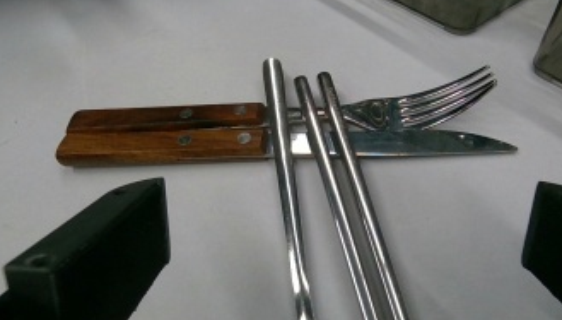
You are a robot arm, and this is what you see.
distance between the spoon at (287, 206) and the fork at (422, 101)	80 mm
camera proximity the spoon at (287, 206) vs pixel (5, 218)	the spoon at (287, 206)
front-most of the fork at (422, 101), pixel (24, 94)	the fork at (422, 101)
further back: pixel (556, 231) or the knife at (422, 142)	the knife at (422, 142)
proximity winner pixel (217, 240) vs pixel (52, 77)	pixel (217, 240)
